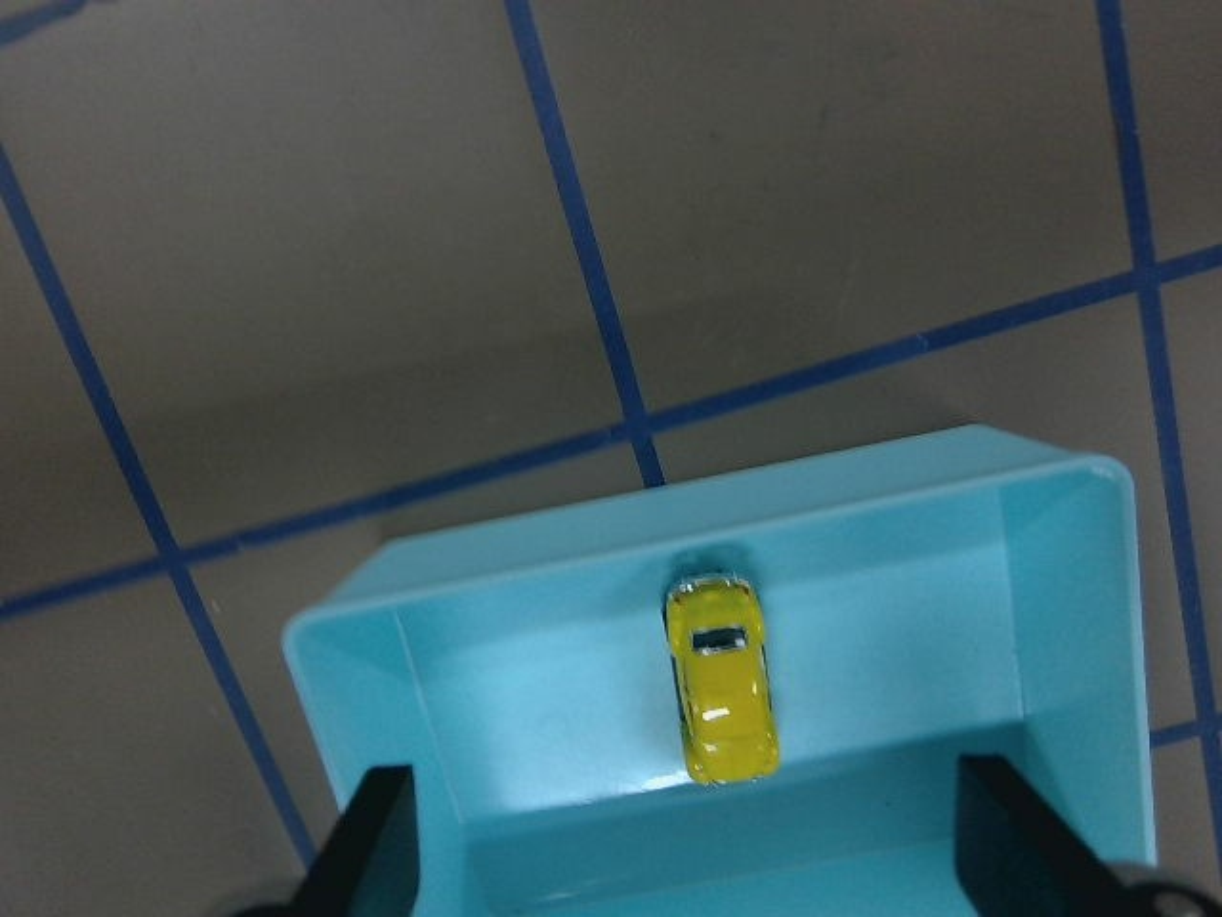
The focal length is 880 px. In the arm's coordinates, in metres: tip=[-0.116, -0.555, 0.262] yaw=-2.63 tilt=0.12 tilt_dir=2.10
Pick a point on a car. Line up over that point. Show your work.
Car: pixel (711, 610)
Spot straight below the gripper: (640, 463)
Error right in the image ≈ 0.032 m
Error up in the image ≈ -0.065 m
Image right, in the arm's axes = (cos(yaw), sin(yaw)) = (cos(-2.63), sin(-2.63)) = (-0.872, -0.490)
Image up, in the arm's axes = (-sin(yaw), cos(yaw)) = (0.490, -0.872)
Move = error right × image right + error up × image up = 0.032 × (-0.872, -0.490) + (-0.065) × (0.490, -0.872) = (-0.060, 0.041) m
Target = tip + move = (-0.116, -0.555) + (-0.060, 0.041) = (-0.176, -0.514) m
Length of the move = √((-0.060)² + 0.041²) = 0.073 m
Lined up already (within 0.02 m)? 0.073 ≥ 0.02, so no
